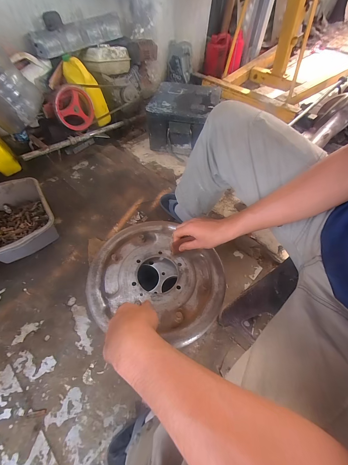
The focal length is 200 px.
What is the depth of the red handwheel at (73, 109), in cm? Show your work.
Endpoints: (74, 85), (74, 131)
True size ≈ 22.3 cm
Size in the image = 131 − 85 = 46 px
Distance = focal length × true size ÷ size in the image = 200 × 22.3 ÷ 46 = 97.0 cm
